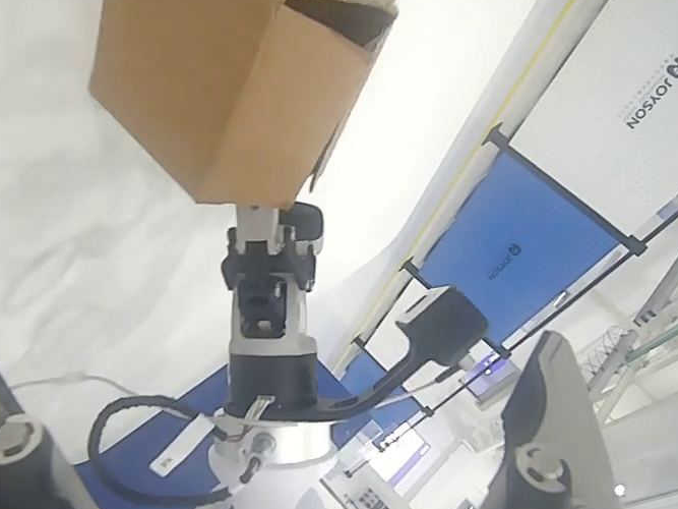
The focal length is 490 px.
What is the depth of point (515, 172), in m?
3.23
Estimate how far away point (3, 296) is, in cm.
27.2
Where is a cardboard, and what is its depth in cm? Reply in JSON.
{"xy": [232, 60], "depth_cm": 16.0}
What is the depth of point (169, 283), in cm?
39.4
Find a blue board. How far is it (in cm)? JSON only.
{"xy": [516, 243], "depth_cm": 345.0}
